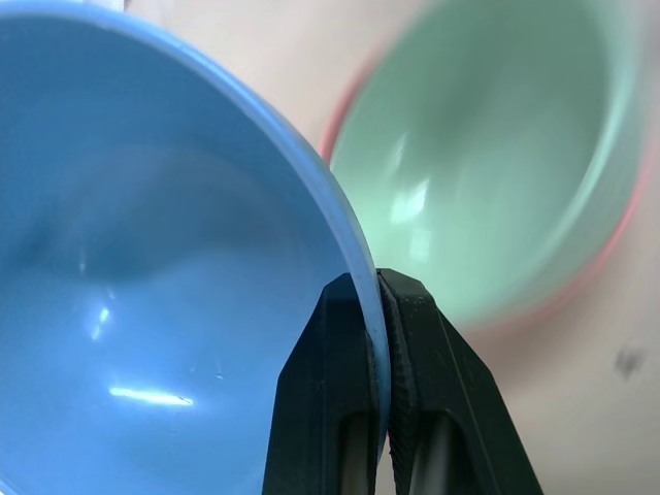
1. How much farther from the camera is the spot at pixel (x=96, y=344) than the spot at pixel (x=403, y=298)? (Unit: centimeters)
Depth difference is 6.9cm.
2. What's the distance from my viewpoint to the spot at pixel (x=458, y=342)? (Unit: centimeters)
6.7cm, roughly.
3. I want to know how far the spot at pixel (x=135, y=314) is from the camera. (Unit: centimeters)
The spot at pixel (x=135, y=314) sits about 14.3cm away.
